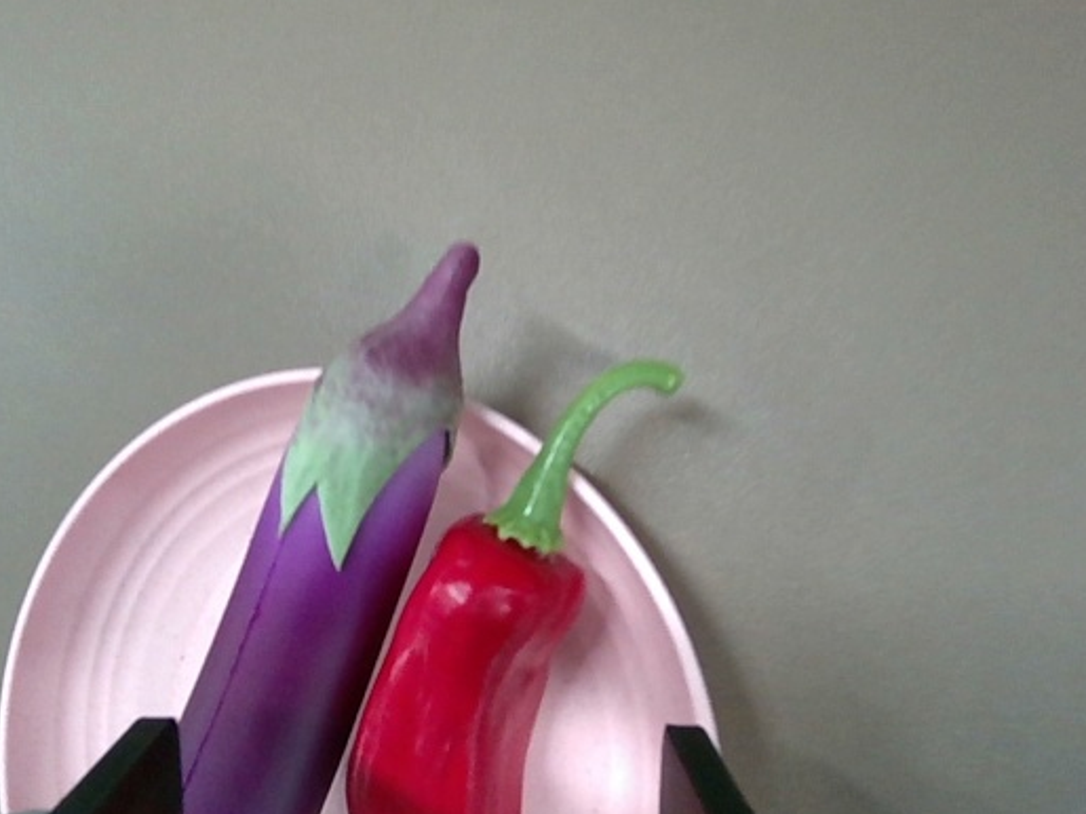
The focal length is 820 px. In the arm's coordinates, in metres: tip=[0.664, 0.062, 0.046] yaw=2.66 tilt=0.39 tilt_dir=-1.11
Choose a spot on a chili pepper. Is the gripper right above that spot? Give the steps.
Chili pepper: at (456, 718)
Where the gripper would land: (429, 766)
Offset right in the picture ≈ 0.006 m
Offset up in the picture ≈ 0.011 m
Picture right, in the arm's axes = (cos(yaw), sin(yaw)) = (cos(2.66), sin(2.66)) = (-0.886, 0.463)
Picture up, in the arm's axes = (-sin(yaw), cos(yaw)) = (-0.463, -0.886)
Move = offset right · picture right + offset up · picture up = 0.006 · (-0.886, 0.463) + 0.011 · (-0.463, -0.886) = (-0.010, -0.007) m
New position = tip + move = (0.664, 0.062) + (-0.010, -0.007) = (0.654, 0.055) m
Distance to move = √((-0.010)² + (-0.007)²) = 0.012 m
Lined up (within 0.02 m)? 0.012 < 0.02, so yes
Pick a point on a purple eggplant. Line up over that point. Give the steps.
Purple eggplant: at (321, 623)
Where the gripper would land: (429, 766)
Offset right in the picture ≈ -0.020 m
Offset up in the picture ≈ 0.030 m
Picture right, in the arm's axes = (cos(yaw), sin(yaw)) = (cos(2.66), sin(2.66)) = (-0.886, 0.463)
Picture up, in the arm's axes = (-sin(yaw), cos(yaw)) = (-0.463, -0.886)
Move = offset right · picture right + offset up · picture up = -0.020 · (-0.886, 0.463) + 0.030 · (-0.463, -0.886) = (0.004, -0.036) m
New position = tip + move = (0.664, 0.062) + (0.004, -0.036) = (0.668, 0.026) m
Distance to move = √(0.004² + (-0.036)²) = 0.036 m
Lined up before moving (within 0.02 m)? 0.036 ≥ 0.02, so no
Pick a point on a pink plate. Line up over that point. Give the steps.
Pink plate: at (131, 580)
Where the gripper would land: (429, 766)
Offset right in the picture ≈ -0.105 m
Offset up in the picture ≈ 0.040 m
Picture right, in the arm's axes = (cos(yaw), sin(yaw)) = (cos(2.66), sin(2.66)) = (-0.886, 0.463)
Picture up, in the arm's axes = (-sin(yaw), cos(yaw)) = (-0.463, -0.886)
Move = offset right · picture right + offset up · picture up = -0.105 · (-0.886, 0.463) + 0.040 · (-0.463, -0.886) = (0.075, -0.084) m
New position = tip + move = (0.664, 0.062) + (0.075, -0.084) = (0.739, -0.022) m
Distance to move = √(0.075² + (-0.084)²) = 0.113 m
Lined up before moving (within 0.02 m)? 0.113 ≥ 0.02, so no
